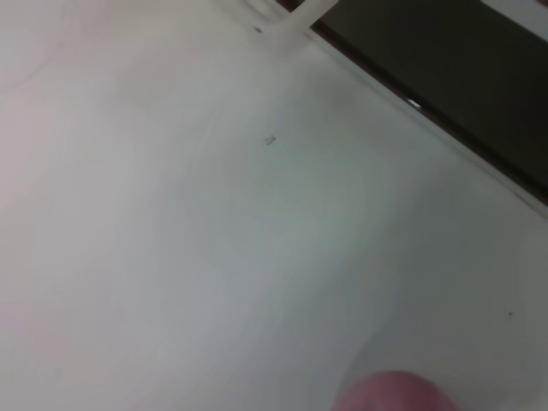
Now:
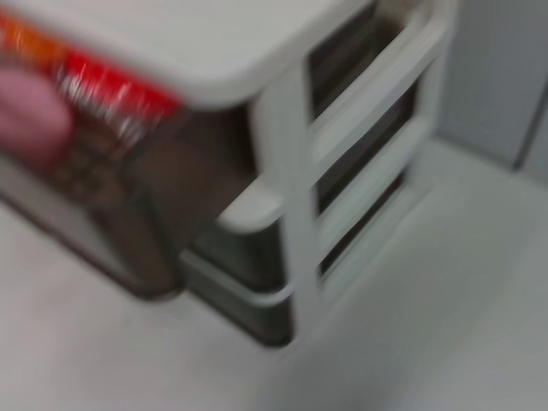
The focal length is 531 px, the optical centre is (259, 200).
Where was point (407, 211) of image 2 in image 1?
out of view
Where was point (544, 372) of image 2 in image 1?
out of view
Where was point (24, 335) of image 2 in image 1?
[115, 116]
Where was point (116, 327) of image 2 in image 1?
[274, 116]
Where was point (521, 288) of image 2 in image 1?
out of view
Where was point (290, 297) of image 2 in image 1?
out of view
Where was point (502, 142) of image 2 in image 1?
out of view
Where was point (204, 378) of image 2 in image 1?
[439, 221]
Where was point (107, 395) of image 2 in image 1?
[261, 232]
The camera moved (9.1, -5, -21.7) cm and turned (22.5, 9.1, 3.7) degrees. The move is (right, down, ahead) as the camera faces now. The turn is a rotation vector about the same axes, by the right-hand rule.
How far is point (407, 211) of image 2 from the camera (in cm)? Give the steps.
In image 1: out of view, so can't triangulate
Depth ≈ 51.3 cm
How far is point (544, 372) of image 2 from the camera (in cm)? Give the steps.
In image 1: out of view, so can't triangulate
Depth ≈ 44.1 cm
